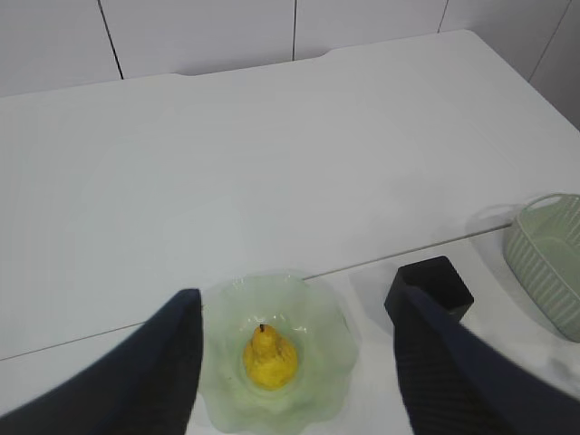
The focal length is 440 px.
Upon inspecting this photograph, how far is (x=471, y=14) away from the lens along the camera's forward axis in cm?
117.2

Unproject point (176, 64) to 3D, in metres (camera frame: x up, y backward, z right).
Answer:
(0.315, -1.025, -0.261)

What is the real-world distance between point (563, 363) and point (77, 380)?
72.0 cm

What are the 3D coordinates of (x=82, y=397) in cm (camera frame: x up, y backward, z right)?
(-3.1, -7.1, -3.3)

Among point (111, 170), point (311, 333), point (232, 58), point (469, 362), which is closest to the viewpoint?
point (469, 362)

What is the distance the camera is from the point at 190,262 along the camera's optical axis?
0.71 metres

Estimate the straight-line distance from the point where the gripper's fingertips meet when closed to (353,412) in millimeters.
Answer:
523

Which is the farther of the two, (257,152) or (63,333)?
(257,152)

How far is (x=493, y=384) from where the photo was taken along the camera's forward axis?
0.246 feet

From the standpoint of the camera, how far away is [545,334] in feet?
2.15

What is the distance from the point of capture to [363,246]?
0.75m

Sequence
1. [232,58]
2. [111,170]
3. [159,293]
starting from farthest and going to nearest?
[232,58] > [111,170] > [159,293]

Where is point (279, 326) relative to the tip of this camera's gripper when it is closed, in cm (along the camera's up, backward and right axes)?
(-14.8, -52.4, -1.8)

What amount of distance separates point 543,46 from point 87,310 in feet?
4.63

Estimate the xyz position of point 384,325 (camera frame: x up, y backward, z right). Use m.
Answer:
(-0.182, -0.657, 0.138)

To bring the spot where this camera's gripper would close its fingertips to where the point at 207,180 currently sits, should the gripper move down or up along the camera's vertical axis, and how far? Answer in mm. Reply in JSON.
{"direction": "up", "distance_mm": 72}

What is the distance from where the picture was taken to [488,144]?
91.7 centimetres

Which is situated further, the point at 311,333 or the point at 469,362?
the point at 311,333

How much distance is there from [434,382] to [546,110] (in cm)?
108.0

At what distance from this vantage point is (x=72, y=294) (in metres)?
0.67

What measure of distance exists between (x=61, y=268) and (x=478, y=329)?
2.096 ft

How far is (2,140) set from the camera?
0.88m

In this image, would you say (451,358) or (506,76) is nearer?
(451,358)

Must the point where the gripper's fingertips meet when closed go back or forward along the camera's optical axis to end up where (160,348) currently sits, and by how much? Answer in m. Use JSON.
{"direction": "back", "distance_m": 0.033}

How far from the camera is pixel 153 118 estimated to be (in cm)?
93.4

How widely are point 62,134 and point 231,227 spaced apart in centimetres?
41.6

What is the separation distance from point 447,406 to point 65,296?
0.70m
